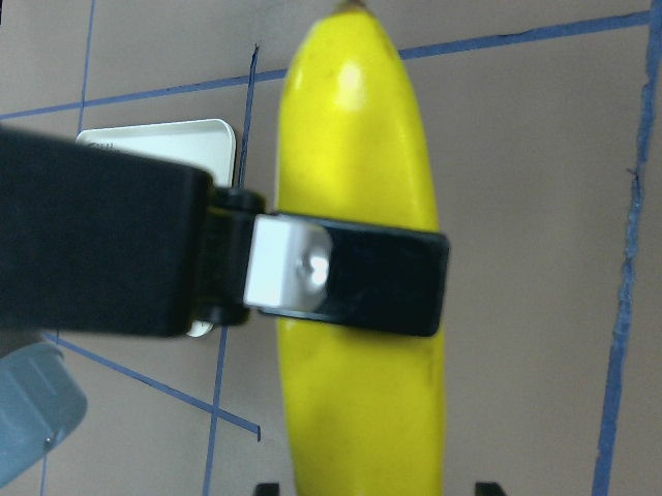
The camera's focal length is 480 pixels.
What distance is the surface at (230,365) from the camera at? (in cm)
Roughly 56.2 centimetres from the viewpoint.

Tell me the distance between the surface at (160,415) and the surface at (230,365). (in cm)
roughly 15.2 centimetres

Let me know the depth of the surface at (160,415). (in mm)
About 631 millimetres from the camera.

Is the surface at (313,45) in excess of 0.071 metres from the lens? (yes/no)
Yes

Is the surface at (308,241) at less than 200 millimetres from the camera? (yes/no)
Yes

